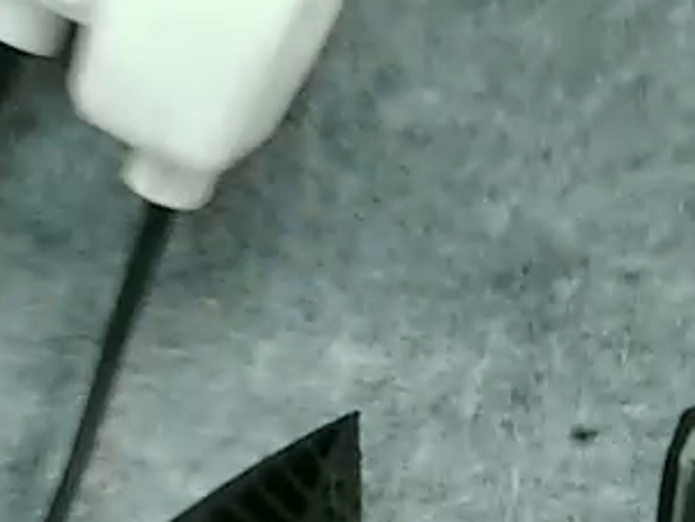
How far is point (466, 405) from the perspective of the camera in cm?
14.2

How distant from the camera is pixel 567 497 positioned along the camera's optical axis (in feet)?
0.47

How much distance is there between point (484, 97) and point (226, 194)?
36 mm

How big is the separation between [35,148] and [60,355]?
0.03 meters

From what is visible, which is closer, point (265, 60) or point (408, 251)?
point (265, 60)

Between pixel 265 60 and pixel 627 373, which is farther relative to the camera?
pixel 627 373

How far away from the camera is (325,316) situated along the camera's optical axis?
0.14 meters

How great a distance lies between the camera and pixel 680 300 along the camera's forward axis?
0.444ft

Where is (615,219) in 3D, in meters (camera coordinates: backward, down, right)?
(-0.134, -0.005, 0.035)

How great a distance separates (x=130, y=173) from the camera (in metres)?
0.12

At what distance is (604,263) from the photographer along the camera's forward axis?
135 millimetres

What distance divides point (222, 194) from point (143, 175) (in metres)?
0.02

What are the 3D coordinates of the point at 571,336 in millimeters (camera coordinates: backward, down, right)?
(-138, 10, 30)

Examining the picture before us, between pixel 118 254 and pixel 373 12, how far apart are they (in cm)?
4.7

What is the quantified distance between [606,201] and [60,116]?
0.236 feet

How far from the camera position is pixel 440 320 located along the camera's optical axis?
0.14 meters

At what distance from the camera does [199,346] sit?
0.14 metres

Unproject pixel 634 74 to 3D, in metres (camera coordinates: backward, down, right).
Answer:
(-0.130, -0.023, 0.036)

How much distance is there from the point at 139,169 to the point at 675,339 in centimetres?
7.2

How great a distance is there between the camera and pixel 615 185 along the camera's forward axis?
133 millimetres
